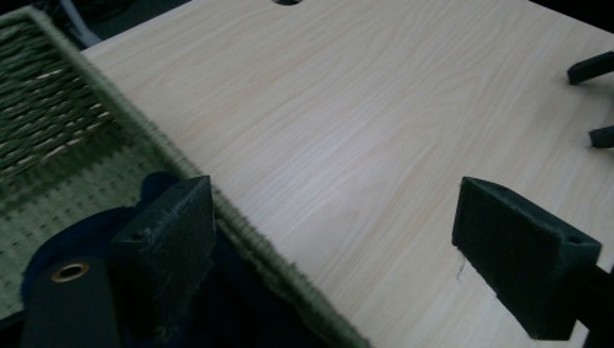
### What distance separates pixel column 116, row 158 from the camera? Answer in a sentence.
It's 28.3 cm away.

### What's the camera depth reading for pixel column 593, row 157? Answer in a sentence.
I'd estimate 31.3 cm.

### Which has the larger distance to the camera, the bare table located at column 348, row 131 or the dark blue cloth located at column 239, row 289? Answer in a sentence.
My answer is the bare table.

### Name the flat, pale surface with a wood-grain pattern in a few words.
A light wooden tabletop.

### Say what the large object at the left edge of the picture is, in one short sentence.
It is a green woven basket.

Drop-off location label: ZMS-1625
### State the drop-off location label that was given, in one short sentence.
The drop-off location label is ZMS-1625.

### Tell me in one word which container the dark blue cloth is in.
Basket

